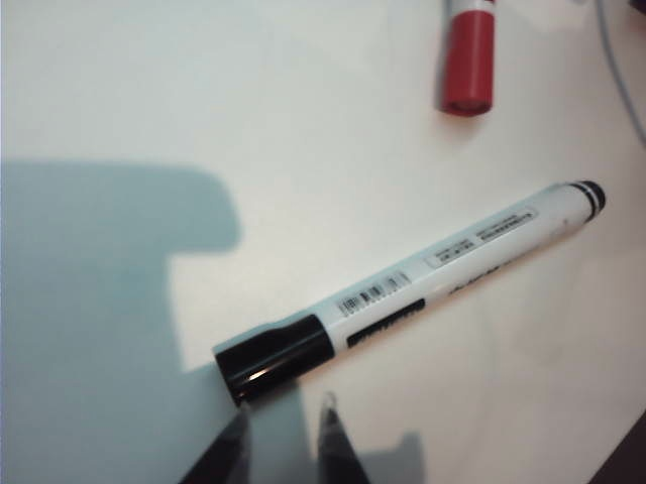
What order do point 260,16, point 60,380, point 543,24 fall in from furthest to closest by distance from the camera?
1. point 543,24
2. point 260,16
3. point 60,380

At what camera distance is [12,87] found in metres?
0.13

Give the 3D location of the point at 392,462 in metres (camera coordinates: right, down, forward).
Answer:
(0.019, 0.070, 0.148)

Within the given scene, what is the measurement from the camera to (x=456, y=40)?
0.16 metres

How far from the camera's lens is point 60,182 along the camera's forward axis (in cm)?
12.8

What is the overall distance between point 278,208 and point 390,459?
8.8 cm

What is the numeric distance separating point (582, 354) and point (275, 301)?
0.385 feet

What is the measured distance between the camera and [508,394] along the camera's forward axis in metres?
0.16

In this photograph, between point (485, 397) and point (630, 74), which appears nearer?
point (485, 397)

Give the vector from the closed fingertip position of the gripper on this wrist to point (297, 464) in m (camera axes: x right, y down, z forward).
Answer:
(-0.001, 0.029, 0.044)

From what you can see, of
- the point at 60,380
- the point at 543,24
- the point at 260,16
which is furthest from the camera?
the point at 543,24

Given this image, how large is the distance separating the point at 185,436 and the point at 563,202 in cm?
14.4

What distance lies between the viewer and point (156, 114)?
0.445 feet

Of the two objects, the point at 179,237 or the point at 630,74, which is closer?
the point at 179,237

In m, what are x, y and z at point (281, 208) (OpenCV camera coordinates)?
(-0.016, -0.011, 0.144)

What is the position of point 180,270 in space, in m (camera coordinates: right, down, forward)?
(-0.044, 0.008, 0.135)

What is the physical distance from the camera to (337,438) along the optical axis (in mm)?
86

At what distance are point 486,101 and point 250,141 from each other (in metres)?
0.08

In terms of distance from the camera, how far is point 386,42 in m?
0.16

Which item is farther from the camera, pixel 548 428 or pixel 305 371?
pixel 548 428

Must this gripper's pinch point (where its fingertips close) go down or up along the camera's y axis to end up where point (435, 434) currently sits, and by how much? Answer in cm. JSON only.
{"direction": "down", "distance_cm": 2.5}

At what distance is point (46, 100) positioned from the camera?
0.13m

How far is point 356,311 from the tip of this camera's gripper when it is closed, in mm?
48

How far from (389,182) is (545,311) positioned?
75 millimetres

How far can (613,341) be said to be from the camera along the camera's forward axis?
176mm

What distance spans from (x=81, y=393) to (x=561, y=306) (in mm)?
161

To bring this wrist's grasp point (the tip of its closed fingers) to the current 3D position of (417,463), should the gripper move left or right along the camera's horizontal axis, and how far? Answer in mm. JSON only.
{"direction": "right", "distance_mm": 37}
